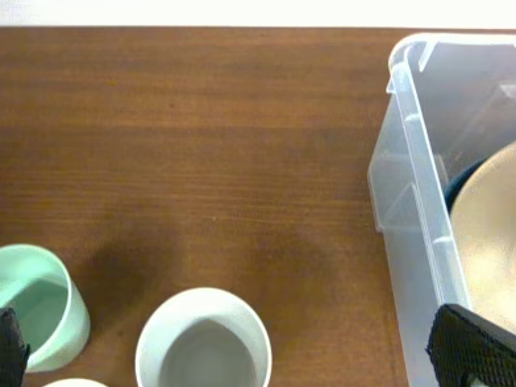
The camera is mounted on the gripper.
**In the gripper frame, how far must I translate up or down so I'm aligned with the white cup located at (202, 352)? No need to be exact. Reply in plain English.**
For the arm to point straight at the white cup located at (202, 352), its up/down shift in the gripper frame is 18 cm down.

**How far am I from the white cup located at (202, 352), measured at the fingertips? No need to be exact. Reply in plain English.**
The straight-line distance between the gripper tips and the white cup located at (202, 352) is 24 cm.

